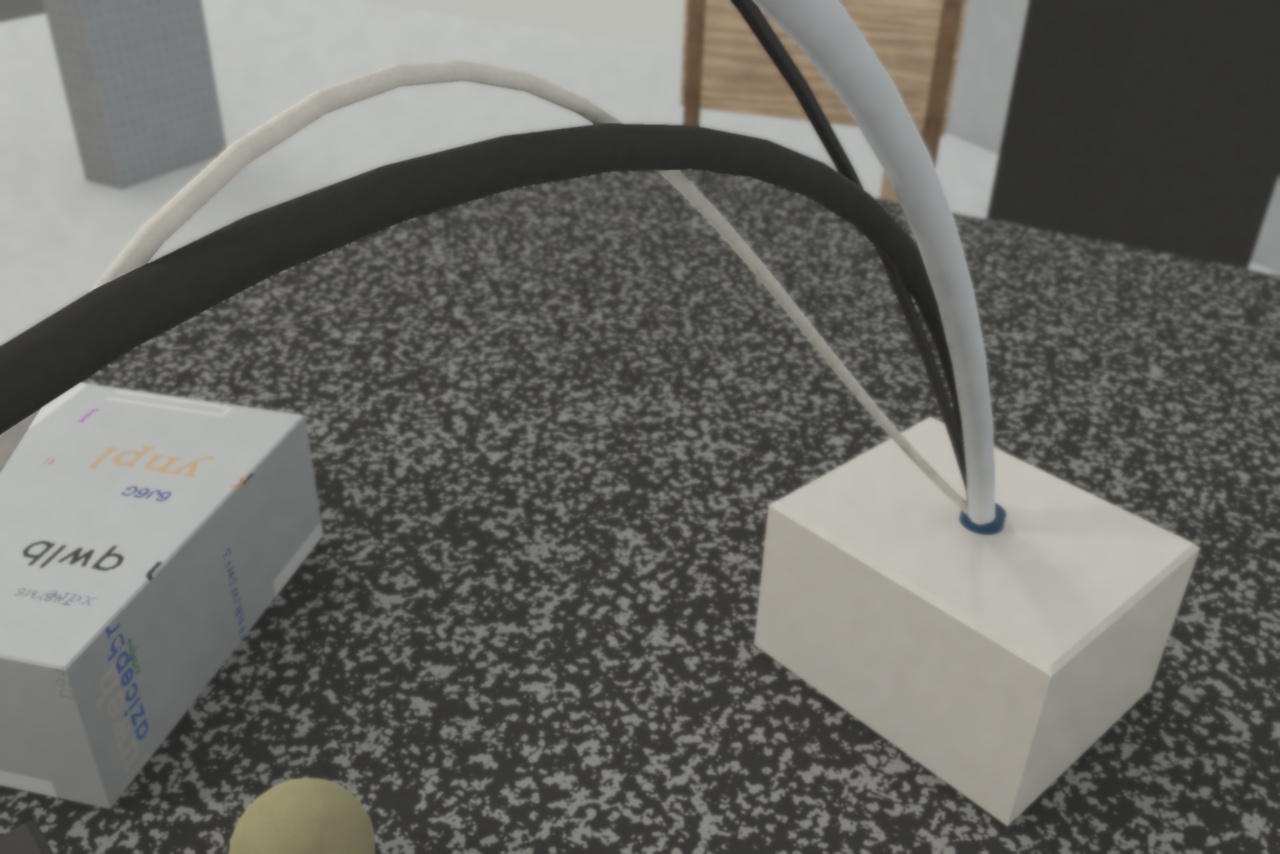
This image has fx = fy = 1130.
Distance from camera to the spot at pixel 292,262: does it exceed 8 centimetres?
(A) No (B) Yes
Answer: B
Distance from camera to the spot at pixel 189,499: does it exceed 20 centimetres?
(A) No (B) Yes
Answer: B
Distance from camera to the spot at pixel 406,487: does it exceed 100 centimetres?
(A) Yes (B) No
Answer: B
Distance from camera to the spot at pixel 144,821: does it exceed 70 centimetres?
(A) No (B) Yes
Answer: A
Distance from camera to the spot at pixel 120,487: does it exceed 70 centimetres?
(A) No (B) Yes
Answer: A
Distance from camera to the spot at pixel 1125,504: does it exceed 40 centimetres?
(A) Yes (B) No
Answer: A
